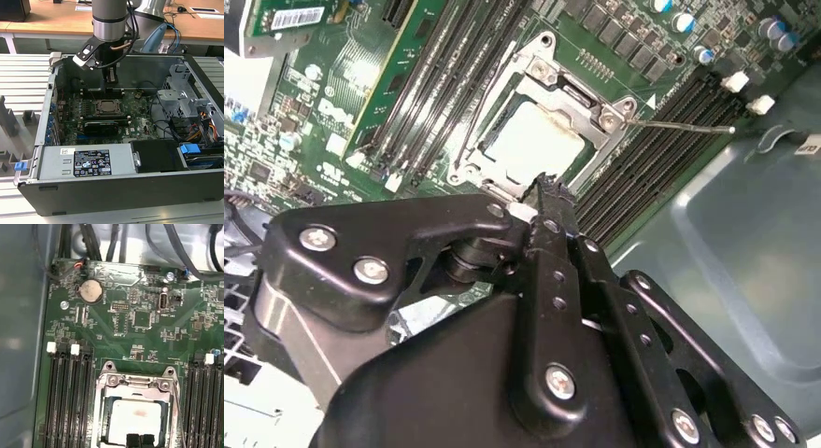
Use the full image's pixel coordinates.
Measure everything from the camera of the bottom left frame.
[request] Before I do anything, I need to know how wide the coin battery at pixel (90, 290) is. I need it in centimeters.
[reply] About 2.1 centimeters.
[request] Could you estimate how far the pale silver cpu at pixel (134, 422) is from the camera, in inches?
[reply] About 8.7 inches.
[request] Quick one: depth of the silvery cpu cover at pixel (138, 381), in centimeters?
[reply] About 22.4 centimeters.
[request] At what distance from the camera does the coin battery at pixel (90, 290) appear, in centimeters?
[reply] About 22.7 centimeters.
